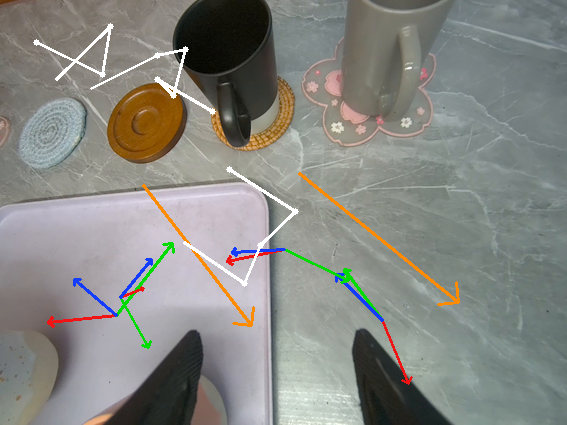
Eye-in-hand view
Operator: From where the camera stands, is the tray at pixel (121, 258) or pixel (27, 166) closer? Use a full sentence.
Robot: Between pixel (27, 166) and the tray at pixel (121, 258), the nearer to the camera turns out to be the tray at pixel (121, 258).
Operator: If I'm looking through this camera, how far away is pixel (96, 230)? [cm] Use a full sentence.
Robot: Pixel (96, 230) appears at a camera distance of 28.9 centimetres.
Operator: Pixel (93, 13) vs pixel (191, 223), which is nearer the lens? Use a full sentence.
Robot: When pixel (93, 13) and pixel (191, 223) are compared by distance to the camera, the closer is pixel (191, 223).
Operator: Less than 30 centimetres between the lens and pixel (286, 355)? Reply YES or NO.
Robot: YES
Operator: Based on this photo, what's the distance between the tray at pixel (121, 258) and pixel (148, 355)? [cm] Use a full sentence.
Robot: Taking depth into account, the tray at pixel (121, 258) and pixel (148, 355) are 10.6 centimetres apart.
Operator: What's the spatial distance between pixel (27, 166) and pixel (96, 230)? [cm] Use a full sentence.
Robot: The segment joining pixel (27, 166) and pixel (96, 230) has a length of 16.9 centimetres.
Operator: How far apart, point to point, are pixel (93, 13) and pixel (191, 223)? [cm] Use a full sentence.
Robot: The direct distance between pixel (93, 13) and pixel (191, 223) works out to 42.0 centimetres.
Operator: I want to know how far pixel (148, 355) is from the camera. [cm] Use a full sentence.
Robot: In this image, the depth of pixel (148, 355) is roughly 24.6 centimetres.
